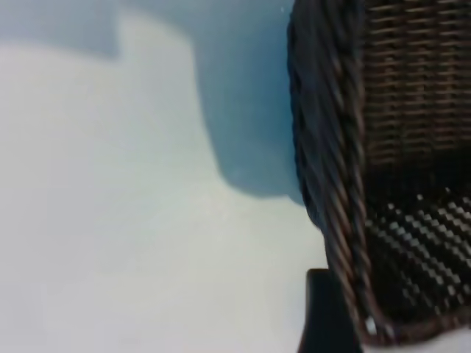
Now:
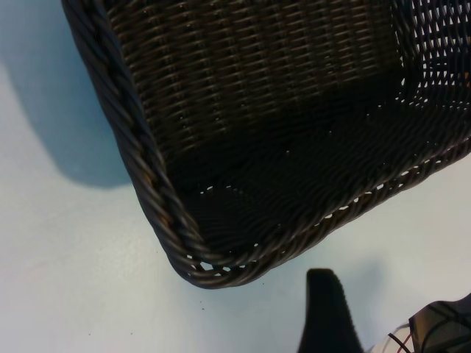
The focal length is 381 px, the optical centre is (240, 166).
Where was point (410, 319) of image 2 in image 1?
out of view
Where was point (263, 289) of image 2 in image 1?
out of view
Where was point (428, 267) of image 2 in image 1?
out of view
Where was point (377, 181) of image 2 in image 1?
out of view
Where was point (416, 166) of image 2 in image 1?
out of view
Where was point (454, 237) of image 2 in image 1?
out of view
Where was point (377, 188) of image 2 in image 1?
out of view
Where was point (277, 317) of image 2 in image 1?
out of view
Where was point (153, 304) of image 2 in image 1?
out of view
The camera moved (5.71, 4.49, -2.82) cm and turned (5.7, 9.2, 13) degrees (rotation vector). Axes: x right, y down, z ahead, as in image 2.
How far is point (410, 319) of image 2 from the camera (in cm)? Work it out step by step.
Same point in image 1: out of view, so can't triangulate
Estimated depth ~ 28.3 cm
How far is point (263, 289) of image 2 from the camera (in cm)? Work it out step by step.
Same point in image 1: out of view, so can't triangulate
Estimated depth ~ 22.4 cm
